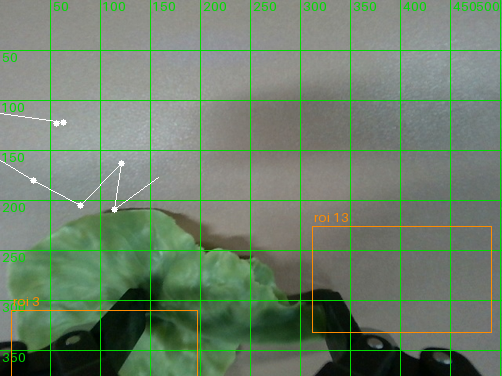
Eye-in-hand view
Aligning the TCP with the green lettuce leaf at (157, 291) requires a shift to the left.
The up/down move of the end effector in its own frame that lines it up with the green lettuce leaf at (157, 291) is 2 cm up.
